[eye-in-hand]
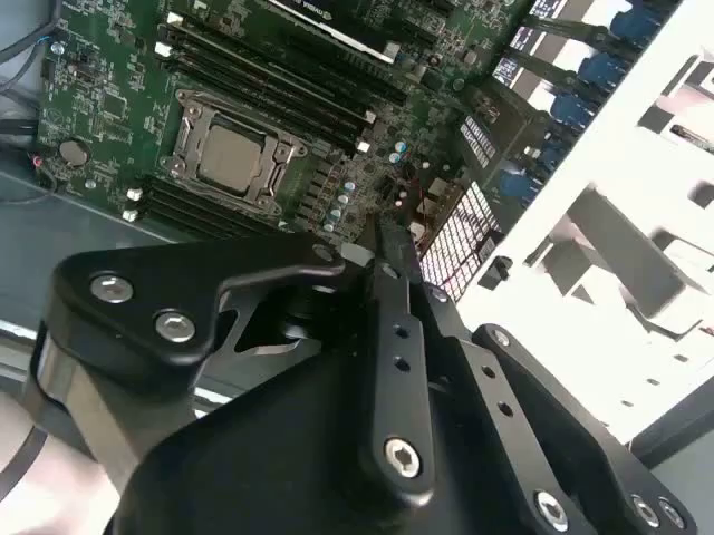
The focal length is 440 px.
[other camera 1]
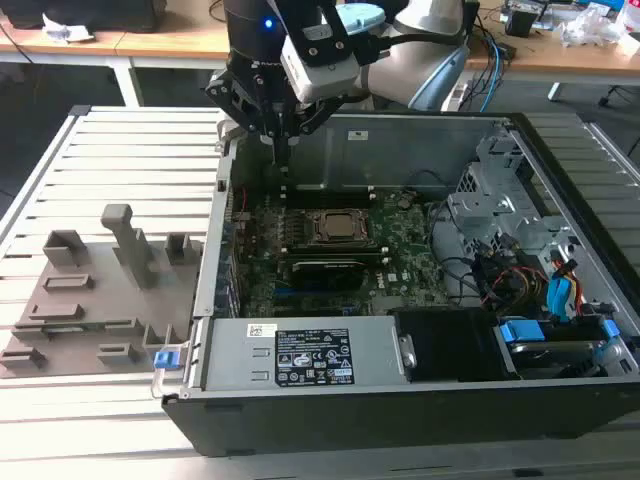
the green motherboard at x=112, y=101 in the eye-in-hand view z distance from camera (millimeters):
324
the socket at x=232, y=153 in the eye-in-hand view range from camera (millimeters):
335
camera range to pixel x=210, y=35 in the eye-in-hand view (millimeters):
297
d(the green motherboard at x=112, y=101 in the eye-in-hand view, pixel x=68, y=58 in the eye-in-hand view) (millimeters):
37
